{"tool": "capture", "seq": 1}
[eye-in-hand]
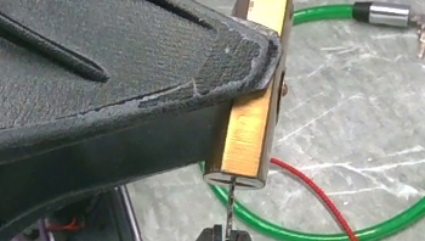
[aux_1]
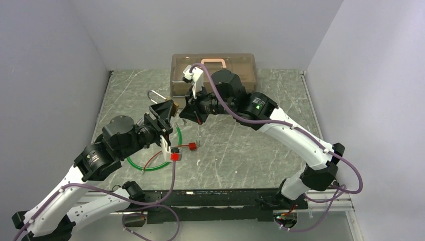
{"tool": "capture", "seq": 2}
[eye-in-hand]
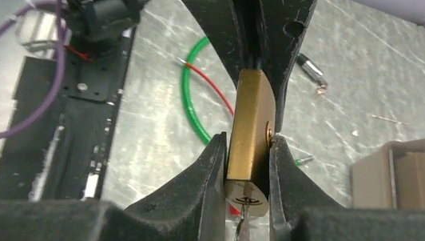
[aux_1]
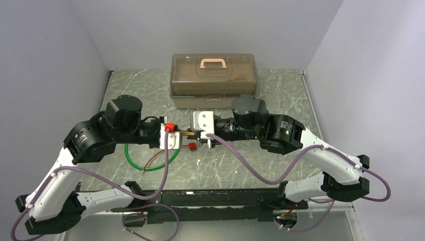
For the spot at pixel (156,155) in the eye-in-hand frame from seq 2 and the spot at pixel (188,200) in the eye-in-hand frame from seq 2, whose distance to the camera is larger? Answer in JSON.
{"result": "spot at pixel (156,155) in the eye-in-hand frame from seq 2"}
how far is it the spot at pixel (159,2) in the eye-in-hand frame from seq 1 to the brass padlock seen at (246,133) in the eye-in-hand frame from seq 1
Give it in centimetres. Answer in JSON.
{"result_cm": 3.4}
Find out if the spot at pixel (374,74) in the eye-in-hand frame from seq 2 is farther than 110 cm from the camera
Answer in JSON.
{"result": false}
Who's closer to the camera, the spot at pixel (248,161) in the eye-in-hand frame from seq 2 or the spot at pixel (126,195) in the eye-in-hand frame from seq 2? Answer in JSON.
{"result": "spot at pixel (248,161) in the eye-in-hand frame from seq 2"}
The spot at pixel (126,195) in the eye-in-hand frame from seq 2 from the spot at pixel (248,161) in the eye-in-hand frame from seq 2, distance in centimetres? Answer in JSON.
{"result_cm": 42.4}
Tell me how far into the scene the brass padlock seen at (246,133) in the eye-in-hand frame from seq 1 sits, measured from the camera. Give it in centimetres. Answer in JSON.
{"result_cm": 11.8}
